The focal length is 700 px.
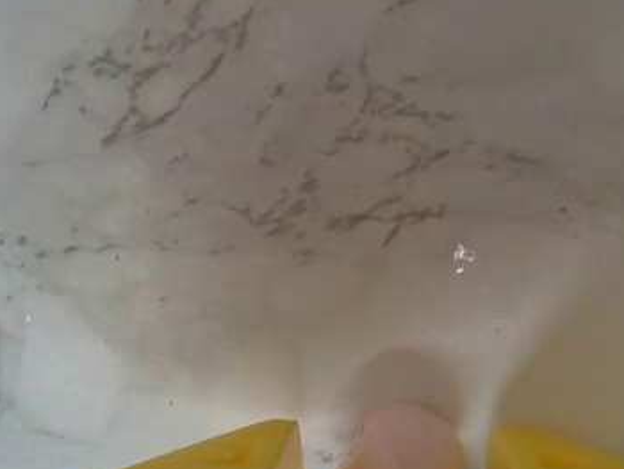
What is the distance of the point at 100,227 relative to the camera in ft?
0.302

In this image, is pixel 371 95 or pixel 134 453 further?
pixel 134 453

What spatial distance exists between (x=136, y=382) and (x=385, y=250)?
4.7 cm

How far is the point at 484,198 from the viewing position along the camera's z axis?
73mm

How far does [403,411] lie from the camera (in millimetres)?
93

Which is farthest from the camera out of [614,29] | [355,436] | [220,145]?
[355,436]

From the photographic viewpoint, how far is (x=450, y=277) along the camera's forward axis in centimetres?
8.0

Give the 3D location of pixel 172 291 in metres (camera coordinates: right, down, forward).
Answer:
(-0.018, 0.007, 0.095)

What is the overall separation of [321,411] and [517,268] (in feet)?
0.122

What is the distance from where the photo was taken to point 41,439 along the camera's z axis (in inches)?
4.84

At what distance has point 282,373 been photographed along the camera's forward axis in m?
0.097

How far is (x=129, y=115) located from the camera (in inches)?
3.19

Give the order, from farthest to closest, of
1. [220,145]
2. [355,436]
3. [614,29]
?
1. [355,436]
2. [220,145]
3. [614,29]

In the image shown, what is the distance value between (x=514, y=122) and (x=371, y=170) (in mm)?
16

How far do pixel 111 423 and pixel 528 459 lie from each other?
6.7 centimetres

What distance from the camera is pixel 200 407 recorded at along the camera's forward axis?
0.107 m

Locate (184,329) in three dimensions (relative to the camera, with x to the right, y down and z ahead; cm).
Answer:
(-1.7, 1.3, 9.8)

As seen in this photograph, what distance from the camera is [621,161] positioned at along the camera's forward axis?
0.066m

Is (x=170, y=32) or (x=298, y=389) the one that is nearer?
(x=170, y=32)

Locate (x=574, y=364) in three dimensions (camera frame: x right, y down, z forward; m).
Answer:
(0.032, 0.016, 0.082)

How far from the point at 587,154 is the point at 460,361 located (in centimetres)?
3.2

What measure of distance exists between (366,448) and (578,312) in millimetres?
33
